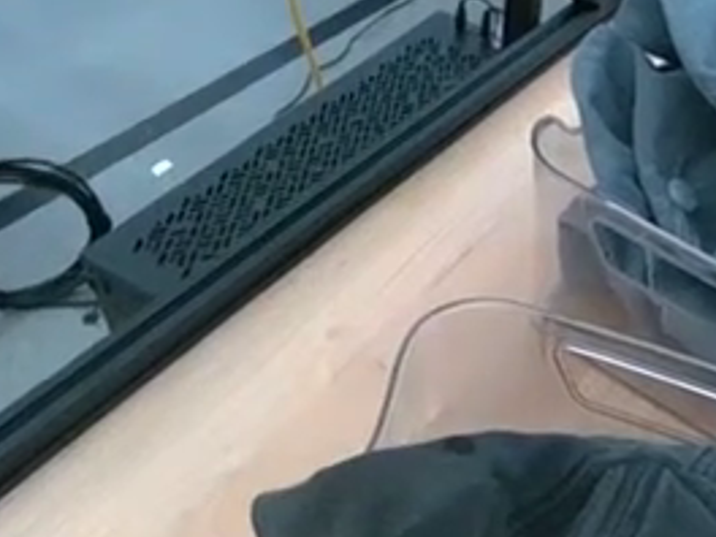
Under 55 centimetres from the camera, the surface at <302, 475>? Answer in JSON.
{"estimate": true}
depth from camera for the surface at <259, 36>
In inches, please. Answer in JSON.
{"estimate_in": 92.4}
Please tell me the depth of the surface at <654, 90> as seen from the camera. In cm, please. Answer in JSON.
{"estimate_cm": 38.8}
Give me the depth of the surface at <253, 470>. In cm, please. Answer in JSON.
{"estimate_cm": 38.9}
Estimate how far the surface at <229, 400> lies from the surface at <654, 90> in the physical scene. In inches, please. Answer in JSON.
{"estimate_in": 9.4}
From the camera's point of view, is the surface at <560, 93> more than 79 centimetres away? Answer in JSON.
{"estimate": false}
